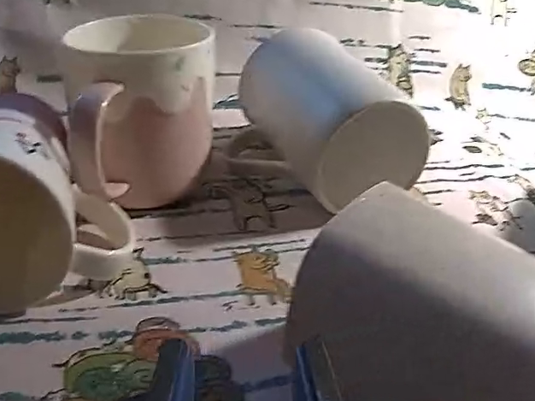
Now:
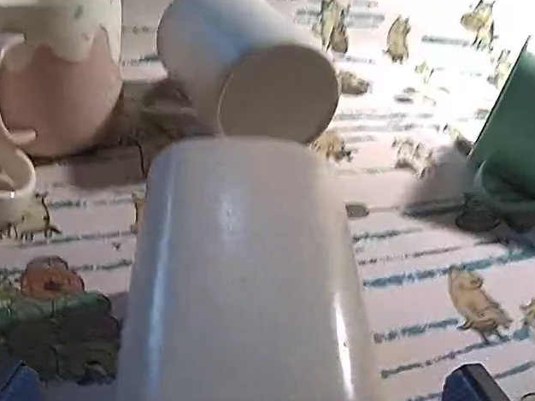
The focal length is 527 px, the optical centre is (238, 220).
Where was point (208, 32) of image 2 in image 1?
[302, 86]
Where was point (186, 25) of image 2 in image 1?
[275, 76]
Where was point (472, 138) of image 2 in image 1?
out of view
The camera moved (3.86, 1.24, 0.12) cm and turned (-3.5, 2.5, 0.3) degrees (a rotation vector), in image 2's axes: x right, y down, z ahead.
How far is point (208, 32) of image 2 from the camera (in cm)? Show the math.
Same point in image 1: (302, 86)
Lens distortion: too large to triangulate
Estimated depth ≈ 27.4 cm
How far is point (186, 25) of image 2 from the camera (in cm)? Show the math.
Same point in image 1: (275, 76)
Lens distortion: too large to triangulate
Estimated depth ≈ 29.4 cm
